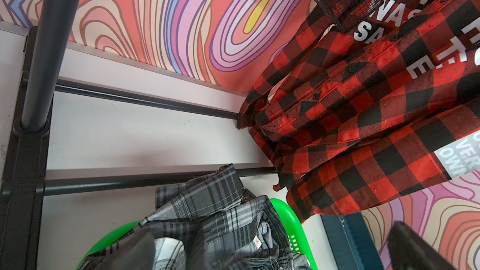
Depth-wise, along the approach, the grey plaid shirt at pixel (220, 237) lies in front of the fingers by 0.13 m.
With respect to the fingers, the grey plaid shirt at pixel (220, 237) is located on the left.
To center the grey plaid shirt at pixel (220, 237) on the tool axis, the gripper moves 0.06 m to the left and 0.18 m down.
